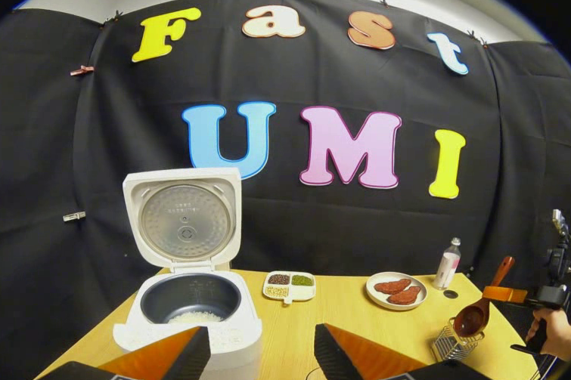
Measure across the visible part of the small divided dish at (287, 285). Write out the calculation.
True size ≈ 15.9 cm
Opposite edges: (263, 287), (315, 287)
Apparent size = 315 − 263 = 52 px
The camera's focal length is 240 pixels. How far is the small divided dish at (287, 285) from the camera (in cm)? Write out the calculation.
Distance from the camera = focal length × true size / apparent size = 240 × 15.9 / 52 = 73.4 cm
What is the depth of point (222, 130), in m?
0.771
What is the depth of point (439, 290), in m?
0.595
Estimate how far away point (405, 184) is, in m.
0.726
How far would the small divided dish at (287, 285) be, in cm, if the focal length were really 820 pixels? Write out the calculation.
Distance from the camera = focal length × true size / apparent size = 820 × 15.9 / 52 = 250.7 cm
